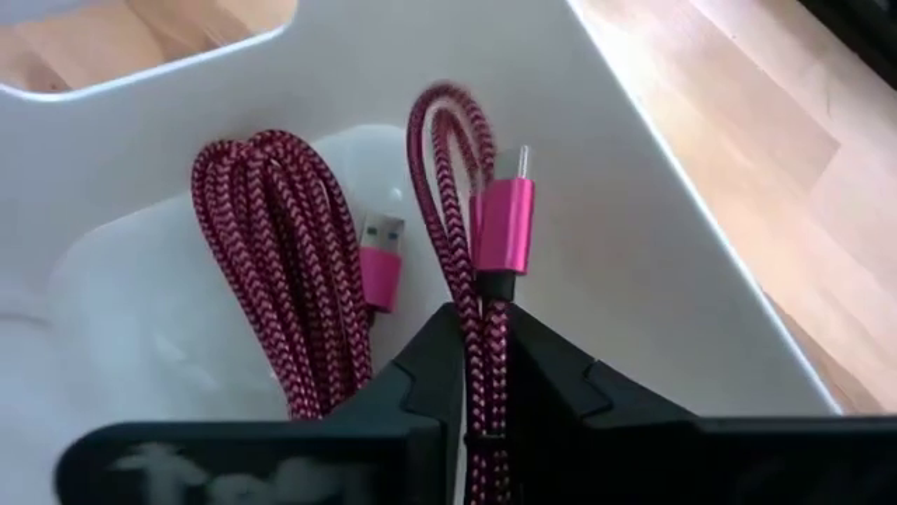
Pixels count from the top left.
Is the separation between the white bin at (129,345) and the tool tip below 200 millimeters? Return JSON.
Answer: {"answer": true}
